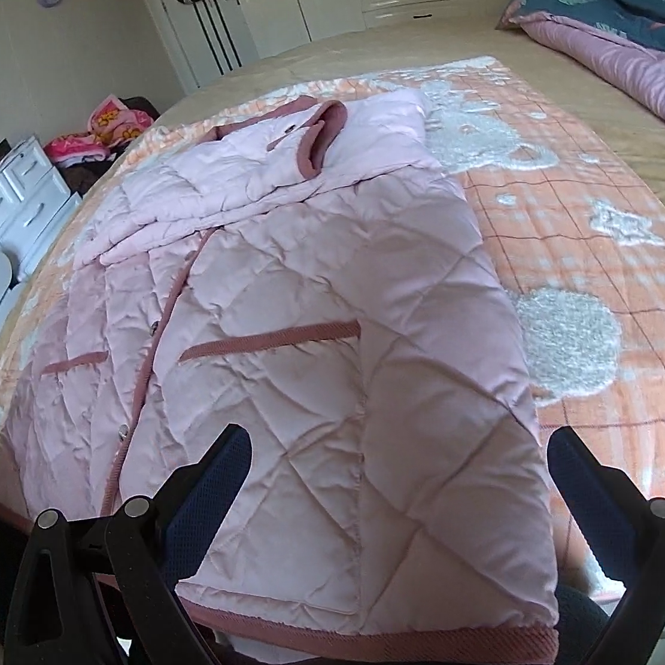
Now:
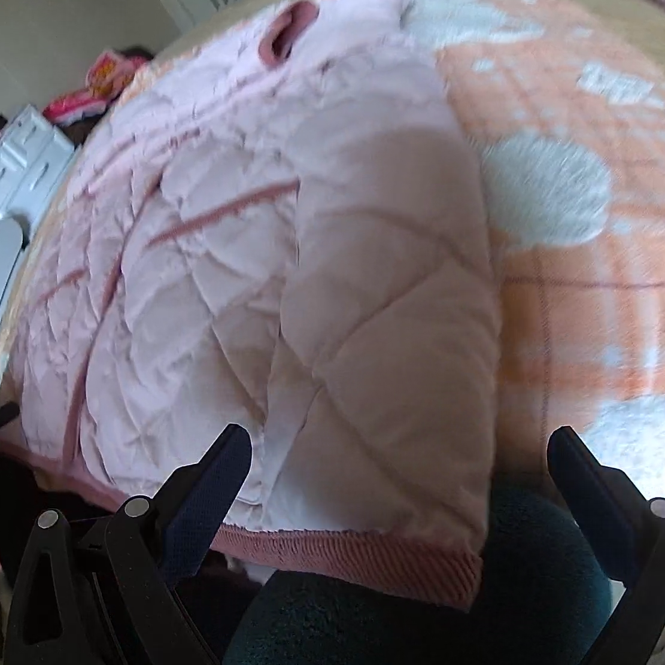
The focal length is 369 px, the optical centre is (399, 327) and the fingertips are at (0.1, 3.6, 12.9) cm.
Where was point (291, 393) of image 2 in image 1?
[387, 529]
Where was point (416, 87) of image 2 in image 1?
[459, 233]
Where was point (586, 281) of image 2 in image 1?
[601, 423]
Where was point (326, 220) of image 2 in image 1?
[396, 372]
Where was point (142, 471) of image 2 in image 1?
[209, 580]
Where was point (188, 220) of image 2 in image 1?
[236, 338]
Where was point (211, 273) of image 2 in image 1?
[275, 404]
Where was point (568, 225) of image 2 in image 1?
[588, 376]
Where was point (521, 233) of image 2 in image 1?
[552, 387]
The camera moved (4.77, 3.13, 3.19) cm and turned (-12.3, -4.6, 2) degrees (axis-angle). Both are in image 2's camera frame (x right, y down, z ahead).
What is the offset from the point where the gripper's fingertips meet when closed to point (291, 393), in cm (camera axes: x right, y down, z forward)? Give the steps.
Same point in image 1: (387, 529)
Lens distortion: significant, but it mostly cancels in the depth
Corrected for the turn = (387, 529) rotated by (12.3, 4.6, -2) degrees = (422, 436)
Shift in x = 422 − 291 = 131 px
Pixels from centre = 422 − 399 = 23 px
Depth = (focal length × move right − pixels from centre × move ahead) ÷ shift = (369 × 4.77 − 23 × 3.19) ÷ 131 = (1760.13 − 73.37) ÷ 131 = 1686.76 ÷ 131 = 12.9 cm
Right of the camera ≈ -4.0 cm
Down from the camera ≈ 2.4 cm
Offset = (right, down, depth) − fingertips = (-4.0, 2.4, 12.9) − (0.1, 3.6, 12.9) = (-4.1, -1.2, 0.0) cm
Would closing now pinch that exact spot? maybe
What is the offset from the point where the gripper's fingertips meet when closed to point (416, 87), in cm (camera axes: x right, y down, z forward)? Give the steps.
Same point in image 1: (459, 233)
Lens distortion: significant, but it mostly cancels in the depth
Corrected for the turn = (459, 233) rotated by (12.3, 4.6, -2) degrees = (491, 137)
Shift in x = 491 − 416 = 75 px
Pixels from centre = 491 − 399 = 92 px
Depth = (focal length × move right − pixels from centre × move ahead) ÷ shift = (369 × 4.77 − 92 × 3.19) ÷ 75 = (1760.13 − 293.48) ÷ 75 = 1466.65 ÷ 75 = 19.6 cm
Right of the camera ≈ 1.0 cm
Down from the camera ≈ -15.1 cm
Offset = (right, down, depth) − fingertips = (1.0, -15.1, 19.6) − (0.1, 3.6, 12.9) = (0.9, -18.7, 6.7) cm
Would closing now pinch that exact spot? no
